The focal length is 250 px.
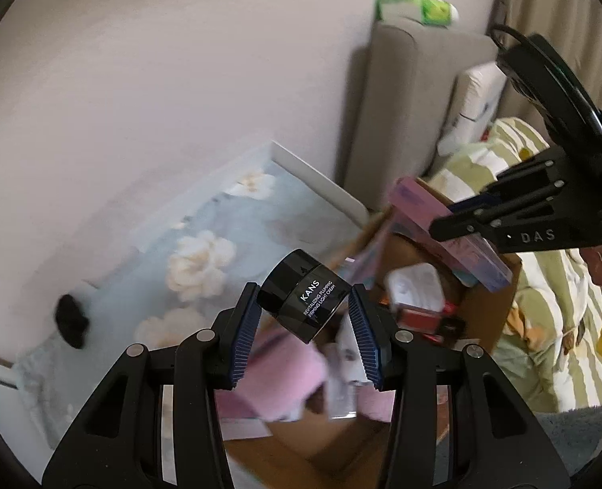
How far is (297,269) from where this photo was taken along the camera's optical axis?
0.117 metres

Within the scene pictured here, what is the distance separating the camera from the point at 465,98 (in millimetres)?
444

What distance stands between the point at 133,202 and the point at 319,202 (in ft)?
0.897

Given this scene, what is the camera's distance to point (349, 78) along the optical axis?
419mm

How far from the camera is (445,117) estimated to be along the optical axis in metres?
0.530

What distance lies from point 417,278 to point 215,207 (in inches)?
12.01

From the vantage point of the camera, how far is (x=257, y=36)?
23.6 cm

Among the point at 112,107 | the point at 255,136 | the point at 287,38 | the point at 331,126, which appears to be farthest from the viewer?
the point at 331,126

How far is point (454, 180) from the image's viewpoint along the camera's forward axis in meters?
0.471

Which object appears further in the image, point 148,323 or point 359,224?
point 359,224

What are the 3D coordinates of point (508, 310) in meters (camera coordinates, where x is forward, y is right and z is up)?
(0.175, 0.207, -0.068)

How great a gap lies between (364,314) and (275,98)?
36.7 centimetres

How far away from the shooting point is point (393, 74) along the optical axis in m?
0.337

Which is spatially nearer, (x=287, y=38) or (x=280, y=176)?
(x=287, y=38)

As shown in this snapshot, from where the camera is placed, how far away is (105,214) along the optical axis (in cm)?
24.7

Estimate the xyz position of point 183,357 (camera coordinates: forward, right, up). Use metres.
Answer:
(0.061, -0.035, -0.034)

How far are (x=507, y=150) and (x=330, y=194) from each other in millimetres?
626

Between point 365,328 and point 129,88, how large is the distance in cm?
29.9

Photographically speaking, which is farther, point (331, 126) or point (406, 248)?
point (331, 126)

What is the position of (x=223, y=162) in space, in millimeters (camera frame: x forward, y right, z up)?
(358, -121, 128)

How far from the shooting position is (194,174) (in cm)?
33.2

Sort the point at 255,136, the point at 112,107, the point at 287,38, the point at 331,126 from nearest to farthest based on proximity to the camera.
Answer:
the point at 112,107, the point at 287,38, the point at 255,136, the point at 331,126

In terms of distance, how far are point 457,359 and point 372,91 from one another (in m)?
0.481
